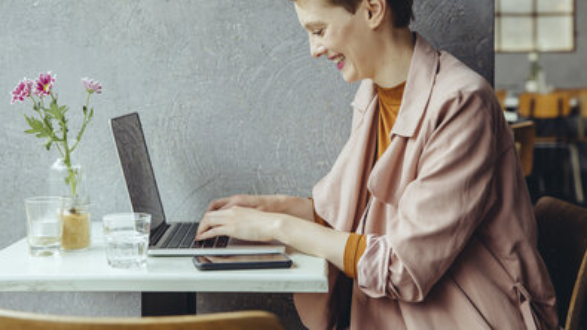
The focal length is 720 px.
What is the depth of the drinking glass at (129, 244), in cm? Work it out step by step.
Edge pixels: (126, 212), (126, 269)
Real span across the line of sight ≈ 10.8 cm
Span in pixels = 269 − 212 = 57 px
Depth = focal length × real span / span in pixels = 720 × 10.8 / 57 = 136.4 cm
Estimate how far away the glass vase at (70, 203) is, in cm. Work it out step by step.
Edge pixels: (60, 158), (76, 251)
Real span across the line of sight ≈ 20.3 cm
Span in pixels = √((76 − 60)² + (251 − 158)²) = 94 px
Depth = focal length × real span / span in pixels = 720 × 20.3 / 94 = 155.5 cm
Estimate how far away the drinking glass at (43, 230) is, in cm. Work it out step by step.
Edge pixels: (42, 196), (42, 256)
Real span across the line of sight ≈ 12.8 cm
Span in pixels = 256 − 196 = 60 px
Depth = focal length × real span / span in pixels = 720 × 12.8 / 60 = 153.6 cm
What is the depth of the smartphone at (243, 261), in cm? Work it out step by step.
Edge pixels: (193, 263), (292, 261)
Real span across the line of sight ≈ 18.7 cm
Span in pixels = √((292 − 193)² + (263 − 261)²) = 99 px
Depth = focal length × real span / span in pixels = 720 × 18.7 / 99 = 136.0 cm
